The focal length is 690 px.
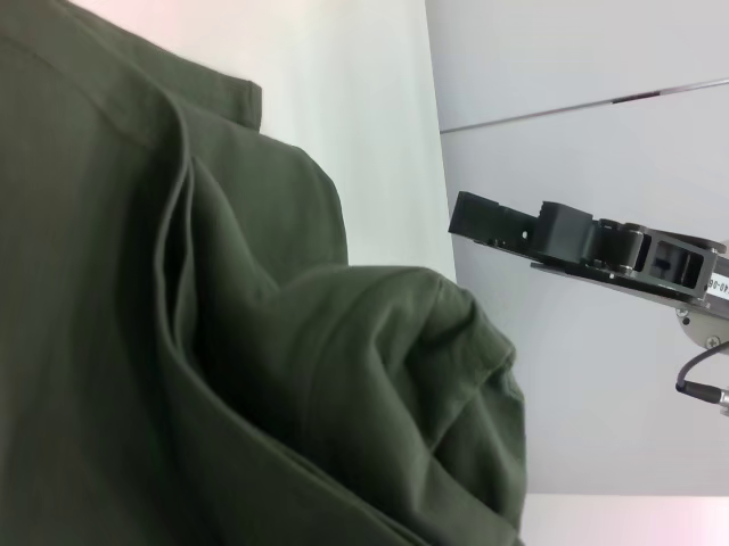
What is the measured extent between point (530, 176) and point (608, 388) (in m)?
0.213

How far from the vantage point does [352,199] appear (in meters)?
0.435

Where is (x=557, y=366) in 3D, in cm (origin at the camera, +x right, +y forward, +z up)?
(19.3, 67.1, -8.7)

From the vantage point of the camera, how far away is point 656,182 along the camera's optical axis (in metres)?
0.616

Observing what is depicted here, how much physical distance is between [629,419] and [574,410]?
49 millimetres

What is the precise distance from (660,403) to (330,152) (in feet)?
1.368

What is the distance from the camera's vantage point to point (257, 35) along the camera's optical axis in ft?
1.120

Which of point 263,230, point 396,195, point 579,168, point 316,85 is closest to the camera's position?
point 263,230

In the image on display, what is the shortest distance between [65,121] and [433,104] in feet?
1.572

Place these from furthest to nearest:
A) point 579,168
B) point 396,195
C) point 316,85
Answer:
point 579,168
point 396,195
point 316,85

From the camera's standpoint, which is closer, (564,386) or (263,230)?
(263,230)

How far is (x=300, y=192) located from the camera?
312 mm

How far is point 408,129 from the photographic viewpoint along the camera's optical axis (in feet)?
1.841

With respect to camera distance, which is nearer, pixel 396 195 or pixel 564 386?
pixel 396 195

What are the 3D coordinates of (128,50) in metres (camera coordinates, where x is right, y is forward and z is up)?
(-0.079, 0.241, 0.078)

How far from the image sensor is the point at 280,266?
291mm

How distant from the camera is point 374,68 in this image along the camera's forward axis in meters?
0.498

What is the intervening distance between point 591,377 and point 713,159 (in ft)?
0.724

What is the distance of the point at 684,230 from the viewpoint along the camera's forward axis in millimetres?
612

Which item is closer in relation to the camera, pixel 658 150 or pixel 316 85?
pixel 316 85

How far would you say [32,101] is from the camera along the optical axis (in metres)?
0.197

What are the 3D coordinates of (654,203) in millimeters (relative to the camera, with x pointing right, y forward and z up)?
(263, 619, 66)

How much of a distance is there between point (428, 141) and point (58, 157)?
449mm
